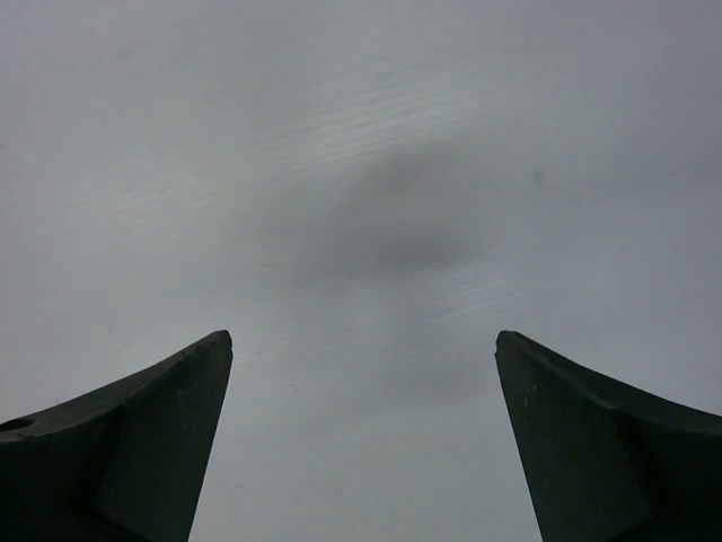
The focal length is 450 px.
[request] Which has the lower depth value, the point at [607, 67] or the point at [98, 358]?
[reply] The point at [607, 67]
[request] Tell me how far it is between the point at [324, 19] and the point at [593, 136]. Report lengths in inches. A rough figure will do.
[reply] Approximately 6 inches
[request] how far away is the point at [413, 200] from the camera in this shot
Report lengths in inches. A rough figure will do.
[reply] Approximately 9 inches
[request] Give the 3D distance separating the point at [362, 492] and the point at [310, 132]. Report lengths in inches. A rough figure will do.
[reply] Approximately 9 inches
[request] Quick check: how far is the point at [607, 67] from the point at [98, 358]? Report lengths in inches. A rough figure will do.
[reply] Approximately 13 inches
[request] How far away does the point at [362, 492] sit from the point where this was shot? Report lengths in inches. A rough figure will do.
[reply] Approximately 11 inches
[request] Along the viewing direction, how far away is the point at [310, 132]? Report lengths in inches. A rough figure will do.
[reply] Approximately 9 inches
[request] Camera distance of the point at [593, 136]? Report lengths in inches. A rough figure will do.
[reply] Approximately 9 inches
